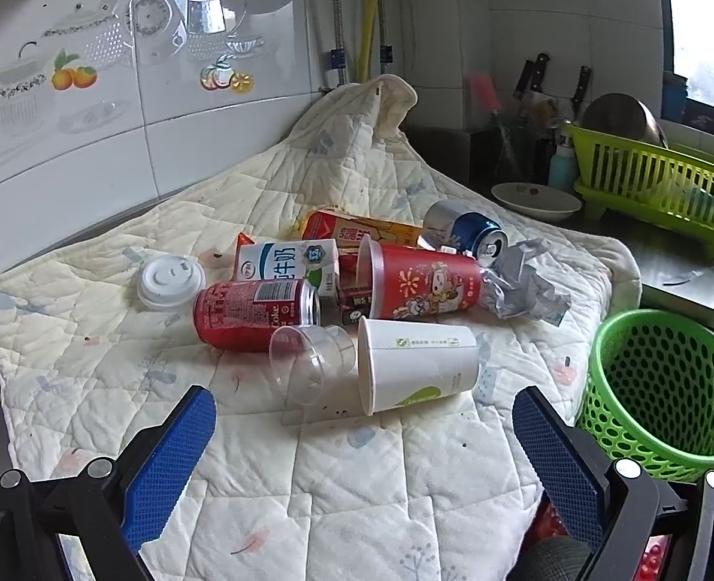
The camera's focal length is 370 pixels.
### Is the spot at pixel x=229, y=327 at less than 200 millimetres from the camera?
no

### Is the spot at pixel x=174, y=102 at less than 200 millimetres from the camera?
no

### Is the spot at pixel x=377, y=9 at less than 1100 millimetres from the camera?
yes

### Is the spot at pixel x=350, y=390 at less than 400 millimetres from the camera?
yes

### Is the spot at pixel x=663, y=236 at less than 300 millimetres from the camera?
no

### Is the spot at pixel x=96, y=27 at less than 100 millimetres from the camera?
no

